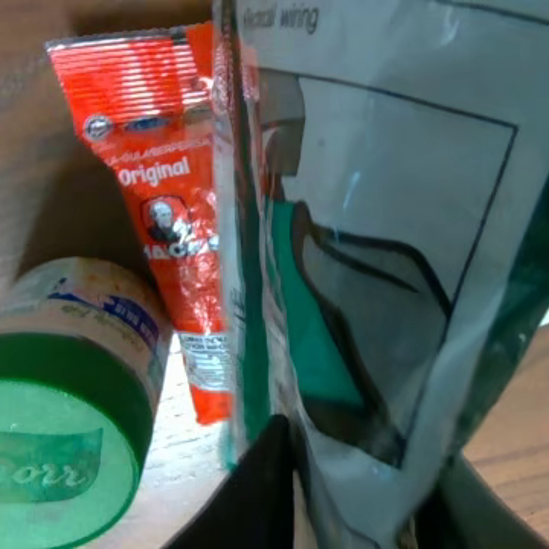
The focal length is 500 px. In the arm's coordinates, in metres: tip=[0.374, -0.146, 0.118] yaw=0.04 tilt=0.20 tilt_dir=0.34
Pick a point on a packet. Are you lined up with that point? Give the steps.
Packet: at (133, 75)
Spot straight below the gripper: (282, 247)
Offset right in the picture ≈ -0.047 m
Offset up in the picture ≈ 0.069 m
Picture right, in the arm's axes = (cos(yaw), sin(yaw)) = (cos(0.04), sin(0.04)) = (0.999, 0.040)
Picture up, in the arm's axes = (-sin(yaw), cos(yaw)) = (-0.040, 0.999)
Move = offset right × picture right + offset up × picture up = -0.047 × (0.999, 0.040) + 0.069 × (-0.040, 0.999) = (-0.050, 0.067) m
Target = tip + move = (0.374, -0.146) + (-0.050, 0.067) = (0.324, -0.079) m
Length of the move = √((-0.050)² + 0.067²) = 0.084 m
Lined up (within 0.02 m)? 0.084 ≥ 0.02, so no
